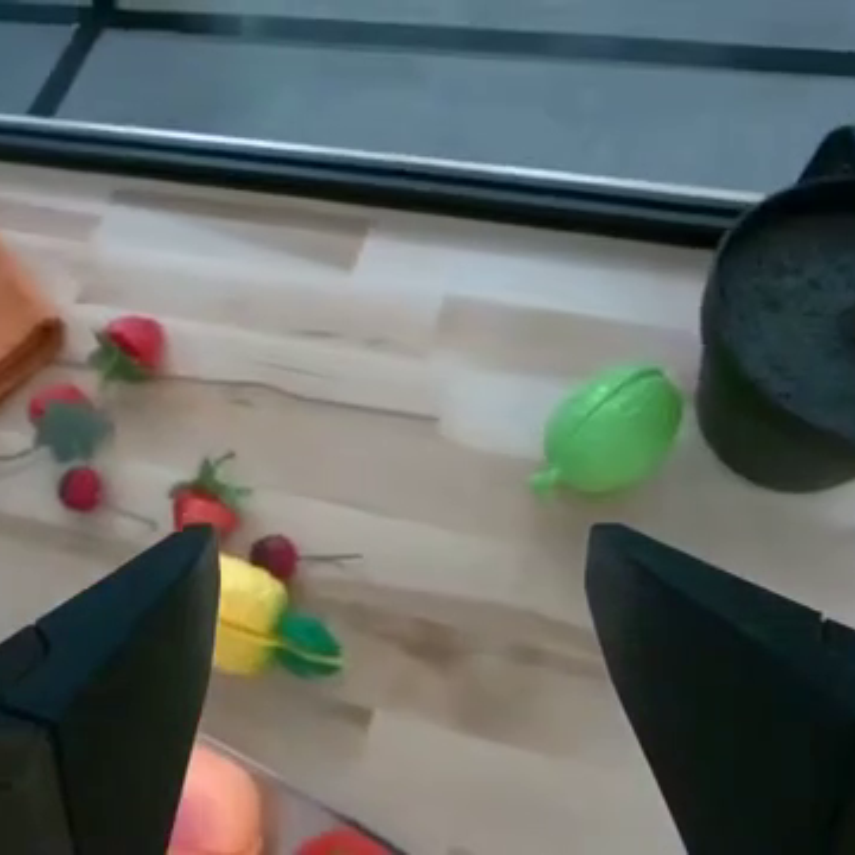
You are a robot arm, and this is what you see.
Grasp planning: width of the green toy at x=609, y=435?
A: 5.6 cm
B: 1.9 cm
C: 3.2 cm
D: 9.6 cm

A

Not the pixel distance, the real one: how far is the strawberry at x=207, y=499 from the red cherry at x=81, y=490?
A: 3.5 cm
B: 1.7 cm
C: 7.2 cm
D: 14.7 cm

C

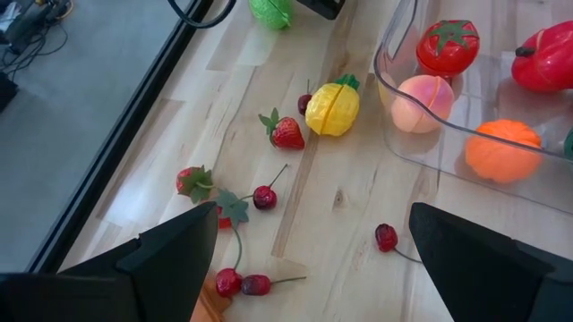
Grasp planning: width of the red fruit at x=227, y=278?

2.2 cm

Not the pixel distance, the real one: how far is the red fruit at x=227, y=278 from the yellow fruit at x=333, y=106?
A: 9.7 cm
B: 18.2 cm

B

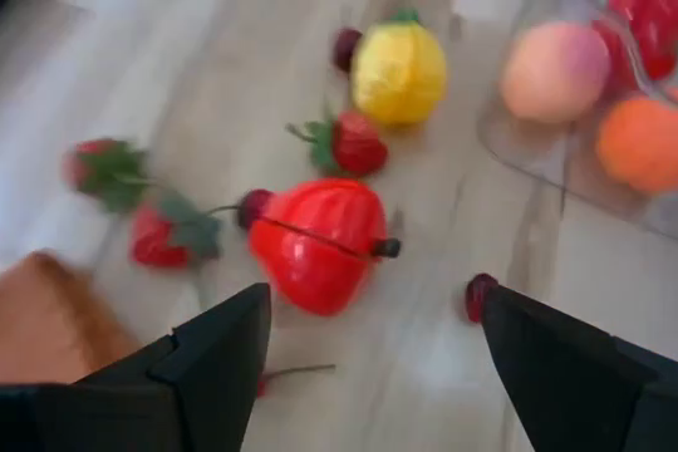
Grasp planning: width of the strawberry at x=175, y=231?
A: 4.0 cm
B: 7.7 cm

A

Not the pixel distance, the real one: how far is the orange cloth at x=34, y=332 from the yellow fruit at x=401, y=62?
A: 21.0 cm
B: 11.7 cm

A

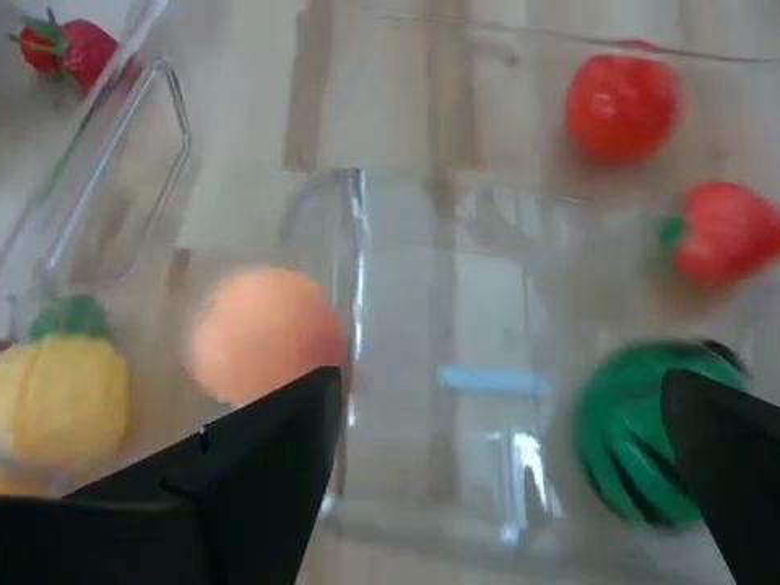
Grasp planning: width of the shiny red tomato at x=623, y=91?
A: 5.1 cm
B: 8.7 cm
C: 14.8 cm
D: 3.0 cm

A

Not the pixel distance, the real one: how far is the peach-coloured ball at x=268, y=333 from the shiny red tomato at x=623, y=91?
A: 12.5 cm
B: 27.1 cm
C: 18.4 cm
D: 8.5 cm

C

